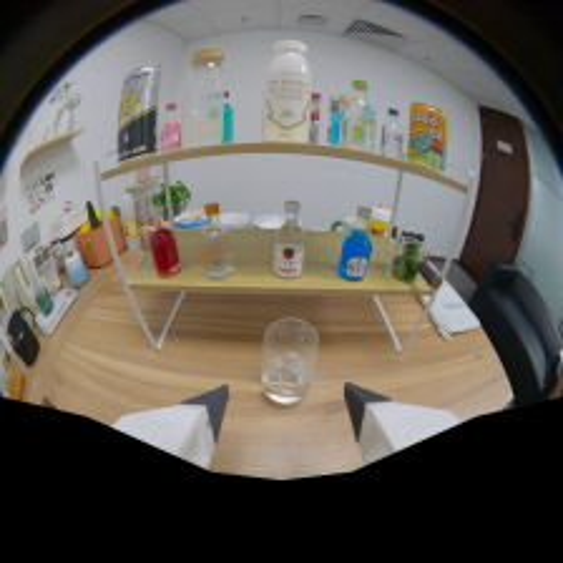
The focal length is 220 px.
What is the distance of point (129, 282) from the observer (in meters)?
0.272

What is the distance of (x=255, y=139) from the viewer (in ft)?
5.325

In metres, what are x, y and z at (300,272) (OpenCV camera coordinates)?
(0.025, -0.014, 0.291)

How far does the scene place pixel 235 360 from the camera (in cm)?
36.2

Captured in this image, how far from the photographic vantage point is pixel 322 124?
1.540 meters

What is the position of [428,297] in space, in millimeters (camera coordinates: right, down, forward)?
(391, 39, 489)

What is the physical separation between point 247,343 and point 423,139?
42.9 cm

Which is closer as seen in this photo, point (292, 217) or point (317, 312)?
point (292, 217)

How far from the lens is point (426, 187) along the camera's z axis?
5.997 feet

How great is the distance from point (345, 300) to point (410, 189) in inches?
82.11

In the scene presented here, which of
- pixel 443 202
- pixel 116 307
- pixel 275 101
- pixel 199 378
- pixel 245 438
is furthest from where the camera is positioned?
pixel 443 202

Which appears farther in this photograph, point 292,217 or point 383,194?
point 383,194

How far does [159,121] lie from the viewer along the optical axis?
1197 mm

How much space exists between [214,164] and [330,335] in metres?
1.924

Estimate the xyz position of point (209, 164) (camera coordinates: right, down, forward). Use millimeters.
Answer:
(-664, -1097, 1743)

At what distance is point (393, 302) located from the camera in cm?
50.3

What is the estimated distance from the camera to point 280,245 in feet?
0.862

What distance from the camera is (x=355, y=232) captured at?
26.4 cm

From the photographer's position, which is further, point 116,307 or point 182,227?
point 182,227

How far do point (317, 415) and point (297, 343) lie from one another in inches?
4.79

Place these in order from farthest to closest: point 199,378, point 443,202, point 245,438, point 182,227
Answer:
1. point 443,202
2. point 182,227
3. point 199,378
4. point 245,438

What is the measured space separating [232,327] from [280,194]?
176.7 centimetres

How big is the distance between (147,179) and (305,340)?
1.550 meters
